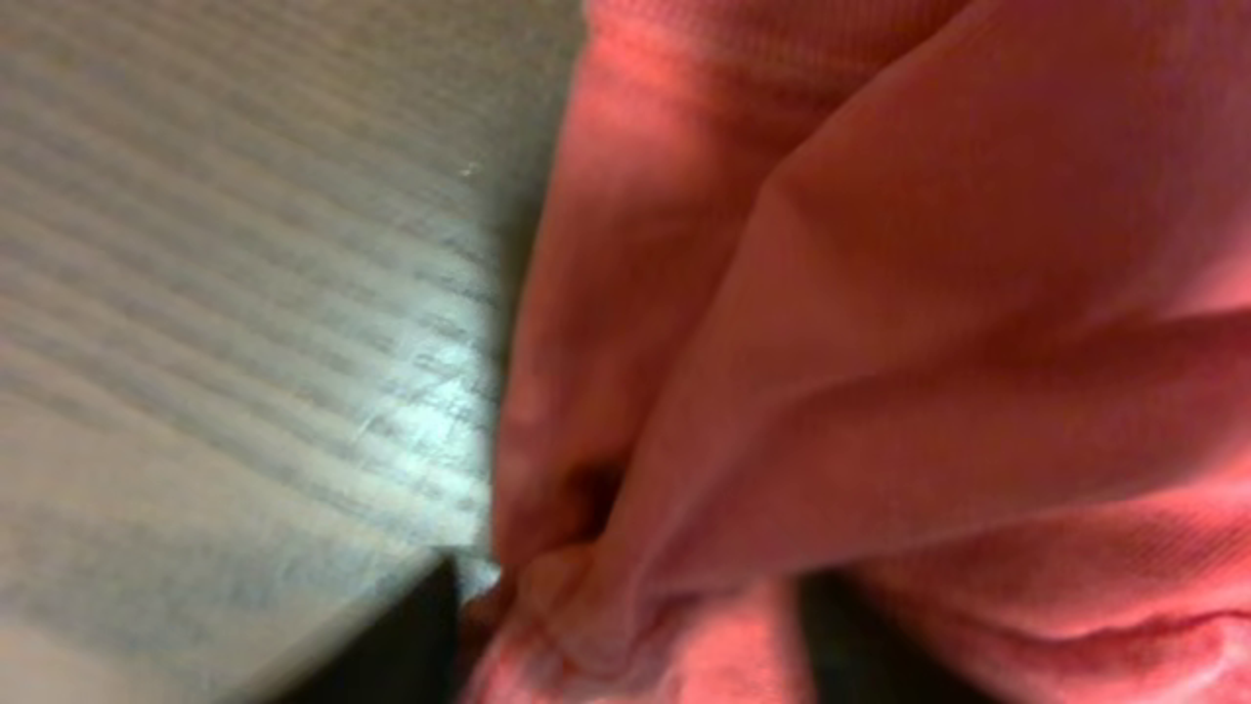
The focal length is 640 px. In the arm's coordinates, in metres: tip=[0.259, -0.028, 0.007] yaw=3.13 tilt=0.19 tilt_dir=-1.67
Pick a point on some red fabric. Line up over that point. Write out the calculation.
Red fabric: pixel (884, 358)
Going straight down, the gripper lands at: (624, 577)
Gap right in the picture ≈ 0.037 m
Gap up in the picture ≈ 0.033 m
Picture right, in the arm's axes = (cos(yaw), sin(yaw)) = (cos(3.13), sin(3.13)) = (-1.000, 0.012)
Picture up, in the arm's axes = (-sin(yaw), cos(yaw)) = (-0.012, -1.000)
Move = gap right × picture right + gap up × picture up = 0.037 × (-1.000, 0.012) + 0.033 × (-0.012, -1.000) = (-0.037, -0.033) m
Target = tip + move = (0.259, -0.028) + (-0.037, -0.033) = (0.222, -0.061) m
Distance to move = √((-0.037)² + (-0.033)²) = 0.050 m
Lined up to begin with (within 0.02 m)? 0.050 ≥ 0.02, so no
